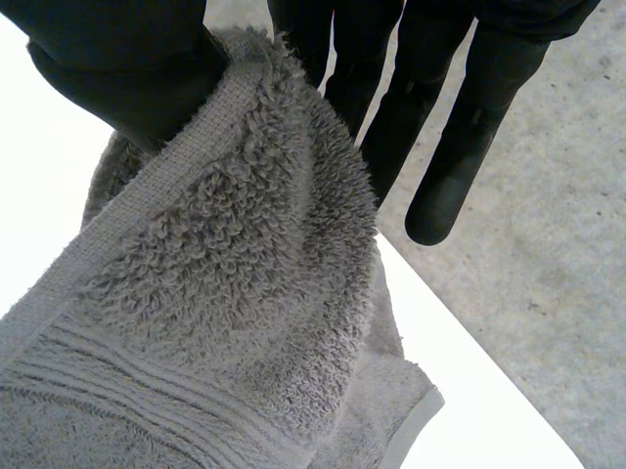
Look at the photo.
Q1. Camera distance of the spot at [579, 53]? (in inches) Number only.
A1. 21.2

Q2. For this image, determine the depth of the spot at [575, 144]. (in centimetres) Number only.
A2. 55.1

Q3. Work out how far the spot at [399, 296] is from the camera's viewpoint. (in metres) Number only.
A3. 0.566

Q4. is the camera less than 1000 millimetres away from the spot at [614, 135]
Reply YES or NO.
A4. YES

